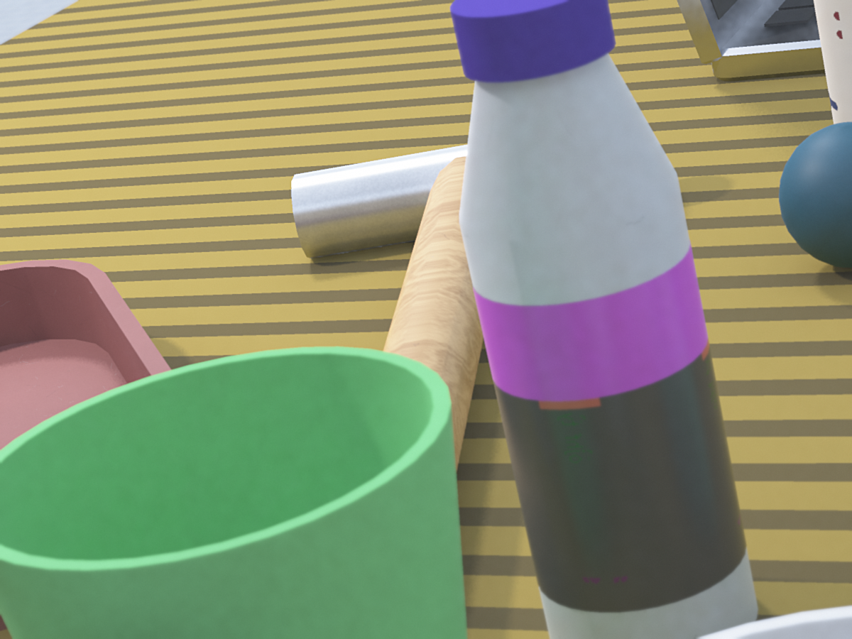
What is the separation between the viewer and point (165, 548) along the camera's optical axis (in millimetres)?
482

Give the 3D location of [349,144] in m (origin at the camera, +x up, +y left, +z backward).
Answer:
(0.063, 0.027, -0.928)

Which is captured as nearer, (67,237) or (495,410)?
(495,410)

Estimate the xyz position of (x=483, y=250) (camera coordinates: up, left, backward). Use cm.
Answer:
(1.3, -1.1, -50.0)

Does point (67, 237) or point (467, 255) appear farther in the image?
point (67, 237)

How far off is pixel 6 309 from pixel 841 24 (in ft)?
0.87

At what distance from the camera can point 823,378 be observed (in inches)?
25.36

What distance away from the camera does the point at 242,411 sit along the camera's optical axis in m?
0.48

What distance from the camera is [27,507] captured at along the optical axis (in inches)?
18.11

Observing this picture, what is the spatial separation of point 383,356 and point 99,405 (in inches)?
2.12

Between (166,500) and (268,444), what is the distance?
0.85 inches

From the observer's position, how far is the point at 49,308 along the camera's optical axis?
782mm

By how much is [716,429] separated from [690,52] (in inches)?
17.60

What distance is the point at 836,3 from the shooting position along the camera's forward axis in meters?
0.73

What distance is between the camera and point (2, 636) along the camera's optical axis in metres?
0.60

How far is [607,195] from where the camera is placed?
0.49 metres

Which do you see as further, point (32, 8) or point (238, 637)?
point (32, 8)
